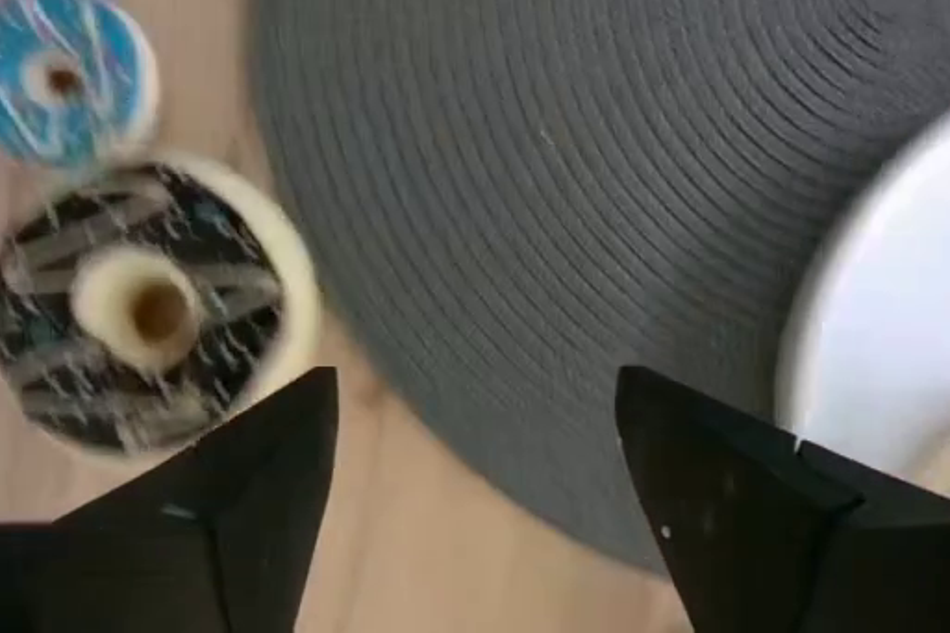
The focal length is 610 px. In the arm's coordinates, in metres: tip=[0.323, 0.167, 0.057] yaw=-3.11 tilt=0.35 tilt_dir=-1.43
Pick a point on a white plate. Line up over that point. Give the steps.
White plate: pixel (908, 330)
Going straight down, the gripper lands at: (481, 360)
Gap right in the picture ≈ 0.116 m
Gap up in the picture ≈ 0.010 m
Picture right, in the arm's axes = (cos(yaw), sin(yaw)) = (cos(-3.11), sin(-3.11)) = (-1.000, -0.032)
Picture up, in the arm's axes = (-sin(yaw), cos(yaw)) = (0.032, -1.000)
Move = gap right × picture right + gap up × picture up = 0.116 × (-1.000, -0.032) + 0.010 × (0.032, -1.000) = (-0.116, -0.014) m
New position = tip + move = (0.323, 0.167) + (-0.116, -0.014) = (0.207, 0.153) m
Distance to move = √((-0.116)² + (-0.014)²) = 0.117 m
Lined up before the move (within 0.02 m)? 0.117 ≥ 0.02, so no
